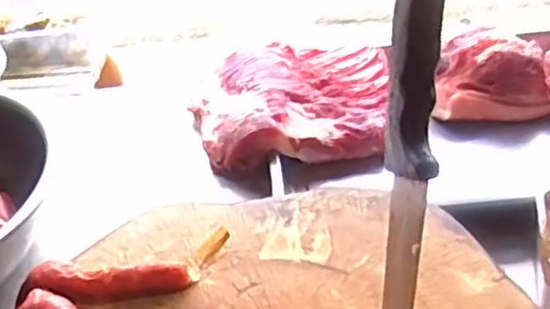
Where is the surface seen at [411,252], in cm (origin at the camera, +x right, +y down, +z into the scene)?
(8.1, 5.9, 38.9)

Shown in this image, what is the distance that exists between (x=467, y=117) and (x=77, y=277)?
1.880 feet

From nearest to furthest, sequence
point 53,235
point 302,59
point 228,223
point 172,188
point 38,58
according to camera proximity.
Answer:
point 228,223 → point 53,235 → point 172,188 → point 302,59 → point 38,58

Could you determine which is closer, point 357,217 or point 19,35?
point 357,217

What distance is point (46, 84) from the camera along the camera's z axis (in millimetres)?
1004

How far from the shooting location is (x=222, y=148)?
31.60 inches

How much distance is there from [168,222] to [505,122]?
0.514 meters

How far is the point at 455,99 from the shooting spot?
0.869 m

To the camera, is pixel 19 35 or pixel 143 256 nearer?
pixel 143 256

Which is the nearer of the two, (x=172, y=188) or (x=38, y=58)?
(x=172, y=188)

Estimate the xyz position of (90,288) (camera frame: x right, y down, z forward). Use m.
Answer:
(-0.158, 0.115, 0.527)

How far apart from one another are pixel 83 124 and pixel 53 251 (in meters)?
0.252

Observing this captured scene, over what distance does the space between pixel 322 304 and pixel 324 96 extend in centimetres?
39.8

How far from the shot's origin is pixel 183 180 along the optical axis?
852 millimetres

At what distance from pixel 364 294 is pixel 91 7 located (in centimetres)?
84.5

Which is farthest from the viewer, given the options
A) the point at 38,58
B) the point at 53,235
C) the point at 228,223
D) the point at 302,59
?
the point at 38,58

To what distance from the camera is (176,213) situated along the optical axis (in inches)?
24.76

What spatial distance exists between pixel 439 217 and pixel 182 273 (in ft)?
0.827

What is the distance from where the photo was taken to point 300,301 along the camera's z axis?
1.763ft

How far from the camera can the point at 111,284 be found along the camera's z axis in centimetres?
53.0

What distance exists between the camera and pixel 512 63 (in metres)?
0.859

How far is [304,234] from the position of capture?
0.605 metres

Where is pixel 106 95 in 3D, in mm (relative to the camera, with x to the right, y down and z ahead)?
(-282, -98, 1026)
